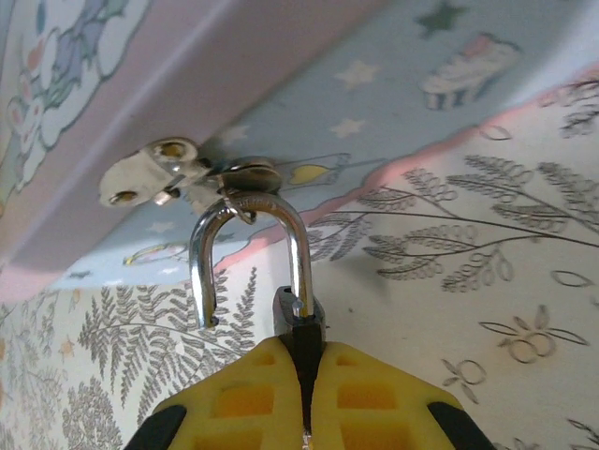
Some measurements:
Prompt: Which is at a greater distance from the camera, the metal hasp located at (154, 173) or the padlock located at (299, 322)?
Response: padlock

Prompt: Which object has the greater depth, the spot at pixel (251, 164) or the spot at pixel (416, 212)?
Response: spot at pixel (416, 212)

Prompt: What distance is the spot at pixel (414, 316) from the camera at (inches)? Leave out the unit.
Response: 3.8

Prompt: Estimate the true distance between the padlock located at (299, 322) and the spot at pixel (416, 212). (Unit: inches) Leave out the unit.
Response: 1.7

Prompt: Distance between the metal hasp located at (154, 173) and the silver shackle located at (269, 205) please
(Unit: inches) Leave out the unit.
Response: 1.0

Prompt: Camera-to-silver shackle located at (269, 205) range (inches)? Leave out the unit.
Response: 3.2

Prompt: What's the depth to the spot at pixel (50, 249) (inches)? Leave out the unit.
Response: 3.5

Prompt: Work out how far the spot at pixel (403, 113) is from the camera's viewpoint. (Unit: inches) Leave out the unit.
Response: 3.0

